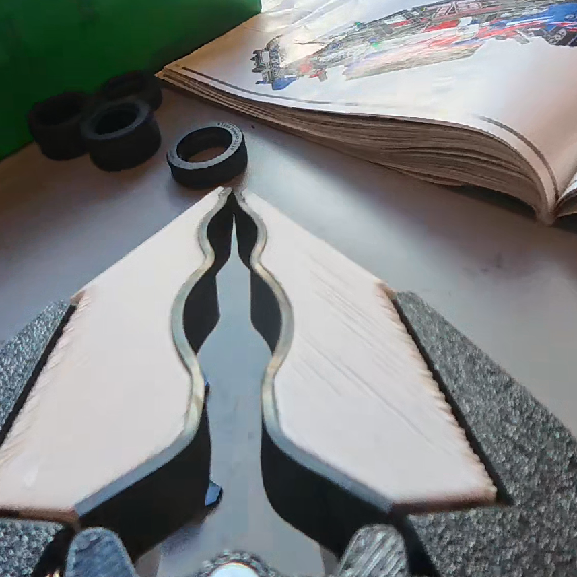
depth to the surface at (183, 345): 86 mm
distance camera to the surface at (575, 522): 68 mm
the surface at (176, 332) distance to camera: 88 mm
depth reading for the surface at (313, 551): 168 mm
